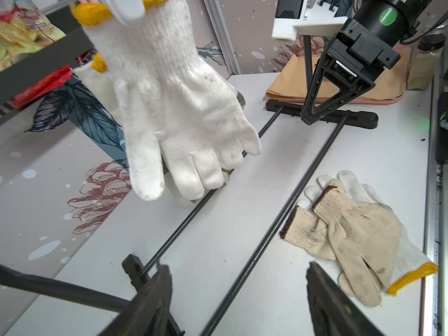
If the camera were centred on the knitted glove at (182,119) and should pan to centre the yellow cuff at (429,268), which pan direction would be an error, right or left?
left
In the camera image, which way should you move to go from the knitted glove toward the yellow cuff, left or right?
right
